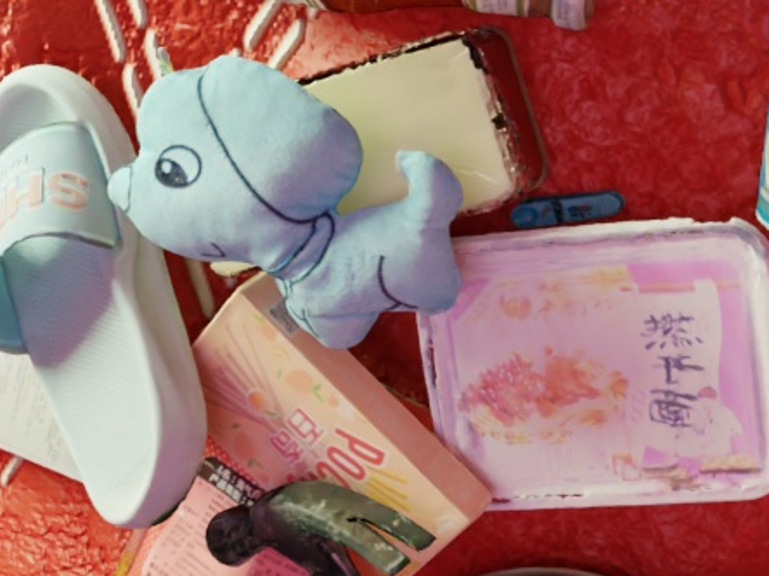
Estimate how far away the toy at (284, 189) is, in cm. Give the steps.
Opposite edges: (136, 115), (459, 292)
True size ≈ 16.7 cm
Apparent size = √((459 − 136)² + (292 − 115)²) = 368 px
Focal length ≈ 1590 px
Depth = focal length × true size ÷ apparent size = 1590 × 16.7 ÷ 368 = 72.2 cm
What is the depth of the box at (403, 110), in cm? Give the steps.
Opposite edges: (338, 204), (544, 144)
True size ≈ 10.3 cm
Apparent size = √((544 − 338)² + (204 − 144)²) = 215 px
Depth = focal length × true size ÷ apparent size = 1590 × 10.3 ÷ 215 = 76.2 cm
